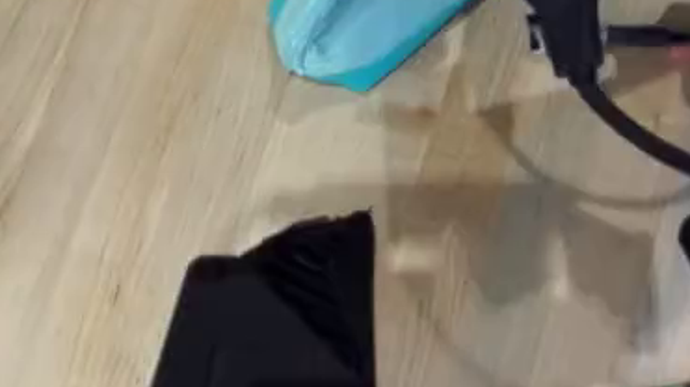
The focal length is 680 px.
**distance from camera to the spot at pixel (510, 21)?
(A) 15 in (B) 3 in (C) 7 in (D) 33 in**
(A)

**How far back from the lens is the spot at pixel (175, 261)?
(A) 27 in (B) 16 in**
(B)

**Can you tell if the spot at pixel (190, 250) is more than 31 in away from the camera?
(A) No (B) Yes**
(A)

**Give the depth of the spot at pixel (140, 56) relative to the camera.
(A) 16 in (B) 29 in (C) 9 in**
(A)

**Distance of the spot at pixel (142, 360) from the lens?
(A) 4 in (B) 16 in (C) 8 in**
(B)

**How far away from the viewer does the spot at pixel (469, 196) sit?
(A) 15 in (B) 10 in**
(A)

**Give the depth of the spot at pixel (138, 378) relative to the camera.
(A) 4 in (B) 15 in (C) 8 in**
(B)

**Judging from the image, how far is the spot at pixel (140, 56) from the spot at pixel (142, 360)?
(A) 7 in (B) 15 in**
(A)

